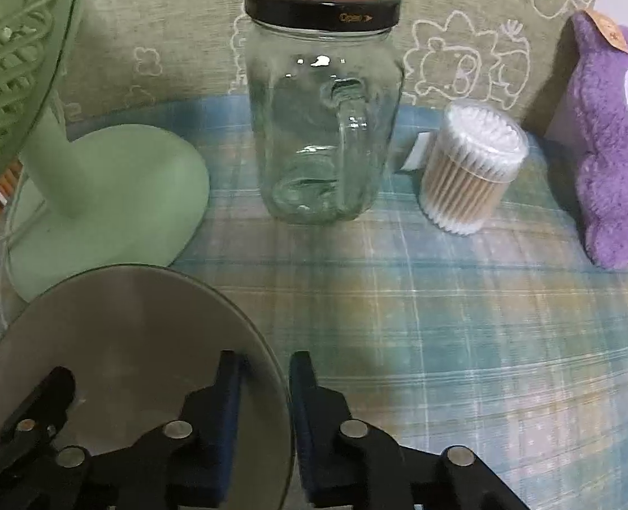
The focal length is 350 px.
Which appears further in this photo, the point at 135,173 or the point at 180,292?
the point at 135,173

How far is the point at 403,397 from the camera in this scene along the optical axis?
0.17 meters

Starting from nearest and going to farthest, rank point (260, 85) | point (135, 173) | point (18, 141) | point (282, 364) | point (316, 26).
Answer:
1. point (18, 141)
2. point (316, 26)
3. point (260, 85)
4. point (282, 364)
5. point (135, 173)

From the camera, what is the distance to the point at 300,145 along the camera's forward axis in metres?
0.16

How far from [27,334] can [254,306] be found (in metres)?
0.12

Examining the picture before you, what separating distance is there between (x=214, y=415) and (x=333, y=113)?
0.12m

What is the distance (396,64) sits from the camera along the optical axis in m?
0.14

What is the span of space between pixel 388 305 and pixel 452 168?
8.9 cm

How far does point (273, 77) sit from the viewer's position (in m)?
0.14

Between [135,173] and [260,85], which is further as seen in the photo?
[135,173]

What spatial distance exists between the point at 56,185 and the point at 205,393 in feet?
0.58

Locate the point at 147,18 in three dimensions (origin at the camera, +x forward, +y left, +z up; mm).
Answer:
(207, 122, 191)

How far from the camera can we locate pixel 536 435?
0.15m

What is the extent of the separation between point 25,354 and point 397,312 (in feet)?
0.62

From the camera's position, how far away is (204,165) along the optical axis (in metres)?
0.24

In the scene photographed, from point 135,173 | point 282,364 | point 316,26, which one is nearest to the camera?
point 316,26

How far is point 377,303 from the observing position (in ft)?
0.64

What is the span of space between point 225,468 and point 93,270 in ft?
0.31

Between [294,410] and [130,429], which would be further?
[130,429]

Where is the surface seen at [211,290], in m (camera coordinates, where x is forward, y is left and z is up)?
(0.116, 0.035, -0.012)

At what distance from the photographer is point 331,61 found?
12.8 centimetres

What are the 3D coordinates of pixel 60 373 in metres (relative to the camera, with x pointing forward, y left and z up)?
(0.114, 0.107, -0.050)

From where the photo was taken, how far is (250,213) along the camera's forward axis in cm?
22.4
